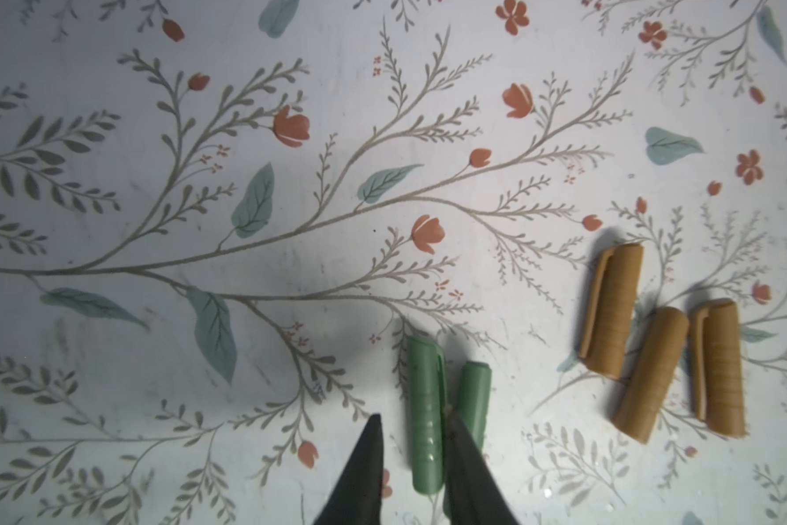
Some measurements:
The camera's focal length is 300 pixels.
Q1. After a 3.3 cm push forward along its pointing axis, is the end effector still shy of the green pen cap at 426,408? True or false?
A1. False

